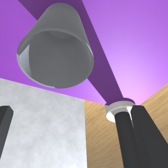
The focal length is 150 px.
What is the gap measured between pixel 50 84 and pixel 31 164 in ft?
1.558

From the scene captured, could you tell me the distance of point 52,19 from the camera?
154mm

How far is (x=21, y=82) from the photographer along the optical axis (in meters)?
0.334

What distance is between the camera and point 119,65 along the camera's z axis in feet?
1.013

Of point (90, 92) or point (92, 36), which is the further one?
point (90, 92)

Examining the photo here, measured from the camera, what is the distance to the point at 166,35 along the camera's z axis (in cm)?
26.2

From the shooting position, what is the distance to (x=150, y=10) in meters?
0.229

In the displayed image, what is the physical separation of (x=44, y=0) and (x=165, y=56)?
247 mm

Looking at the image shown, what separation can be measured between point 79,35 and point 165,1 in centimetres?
16.7

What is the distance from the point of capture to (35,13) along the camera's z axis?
0.741ft

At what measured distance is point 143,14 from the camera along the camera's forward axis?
233 millimetres

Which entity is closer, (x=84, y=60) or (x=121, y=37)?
(x=84, y=60)

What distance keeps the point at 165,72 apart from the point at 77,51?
0.726 feet

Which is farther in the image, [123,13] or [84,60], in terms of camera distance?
[123,13]

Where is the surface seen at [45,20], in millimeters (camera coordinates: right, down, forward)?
(-40, -66, 153)

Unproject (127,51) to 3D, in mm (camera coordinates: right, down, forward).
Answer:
(84, -64, 283)

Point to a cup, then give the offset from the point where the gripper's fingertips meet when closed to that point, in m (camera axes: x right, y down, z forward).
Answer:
(56, 49), offset (-0.034, -0.077, 0.109)

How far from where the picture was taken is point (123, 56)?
293 millimetres
